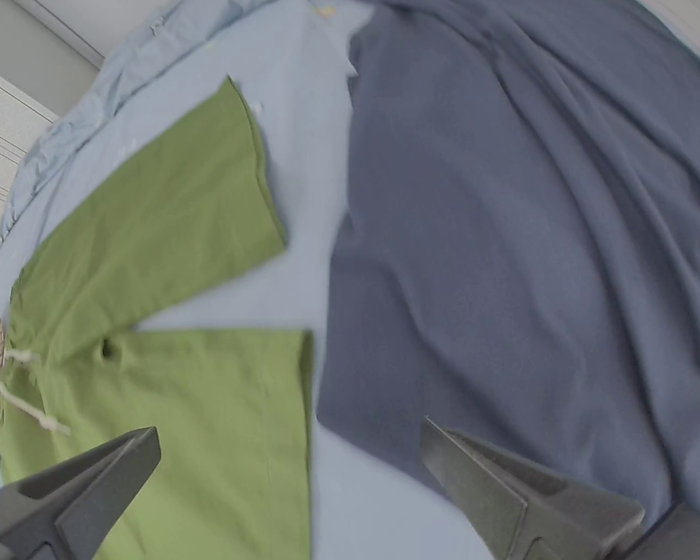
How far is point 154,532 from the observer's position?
113 millimetres

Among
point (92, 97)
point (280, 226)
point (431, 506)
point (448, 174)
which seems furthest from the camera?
point (92, 97)

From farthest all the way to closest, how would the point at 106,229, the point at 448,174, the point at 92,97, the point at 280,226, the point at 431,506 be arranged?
1. the point at 92,97
2. the point at 106,229
3. the point at 280,226
4. the point at 448,174
5. the point at 431,506

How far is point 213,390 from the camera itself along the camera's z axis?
137mm

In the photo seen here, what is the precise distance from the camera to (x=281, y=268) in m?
0.16

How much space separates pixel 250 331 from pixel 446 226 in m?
0.11

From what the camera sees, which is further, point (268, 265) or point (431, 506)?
point (268, 265)

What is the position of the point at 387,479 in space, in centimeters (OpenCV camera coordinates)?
(2.0, 8.7, 11.1)

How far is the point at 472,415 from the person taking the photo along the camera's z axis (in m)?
0.10

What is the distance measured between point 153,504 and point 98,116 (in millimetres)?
705

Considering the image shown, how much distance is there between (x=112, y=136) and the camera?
35.6 cm

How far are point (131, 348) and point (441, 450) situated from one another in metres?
0.19

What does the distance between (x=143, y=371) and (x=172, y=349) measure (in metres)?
0.05

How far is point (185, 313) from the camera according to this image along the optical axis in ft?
0.56

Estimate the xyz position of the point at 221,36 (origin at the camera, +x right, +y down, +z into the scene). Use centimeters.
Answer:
(-19.0, -41.8, 35.3)

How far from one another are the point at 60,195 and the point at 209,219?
55.4 cm

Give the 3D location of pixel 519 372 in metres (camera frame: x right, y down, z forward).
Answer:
(0.064, 0.032, 0.096)

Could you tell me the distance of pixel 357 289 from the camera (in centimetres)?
12.9

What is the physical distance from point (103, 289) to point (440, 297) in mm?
224

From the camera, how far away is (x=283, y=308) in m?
0.15

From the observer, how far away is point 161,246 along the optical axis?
158 millimetres

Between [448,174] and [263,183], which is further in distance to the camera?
[263,183]

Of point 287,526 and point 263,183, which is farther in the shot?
point 263,183
